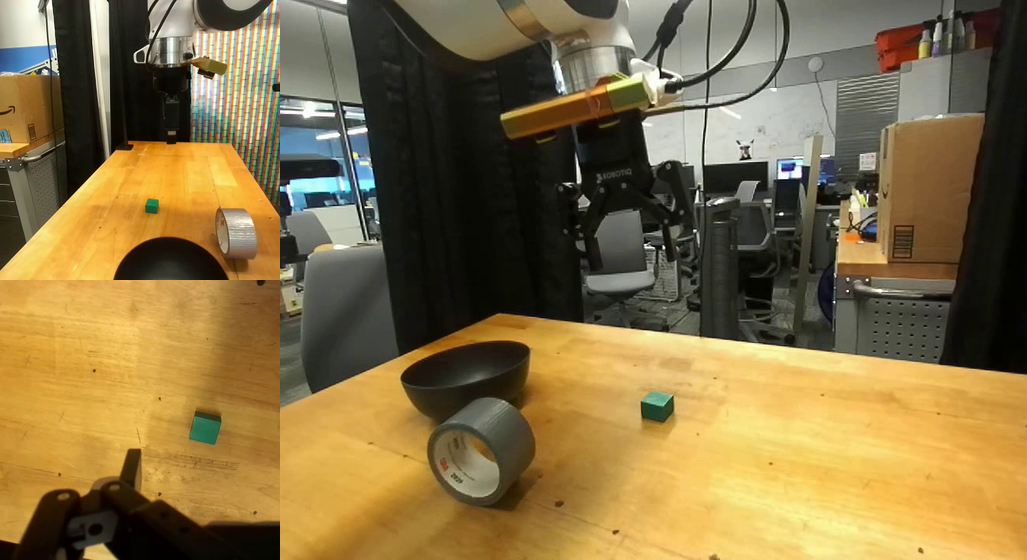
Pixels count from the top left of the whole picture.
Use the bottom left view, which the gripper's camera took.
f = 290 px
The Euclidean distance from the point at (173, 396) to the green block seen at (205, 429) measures 6.0 cm.
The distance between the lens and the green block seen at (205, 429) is 34.8 cm.
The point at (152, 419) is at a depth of 38.4 cm.
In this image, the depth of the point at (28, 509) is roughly 47.5 cm.
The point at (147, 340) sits 35.4 cm from the camera.
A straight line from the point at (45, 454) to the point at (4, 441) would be 6.4 cm long.
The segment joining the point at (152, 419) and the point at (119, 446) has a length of 6.4 cm.
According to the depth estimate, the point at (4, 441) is 44.3 cm from the camera.
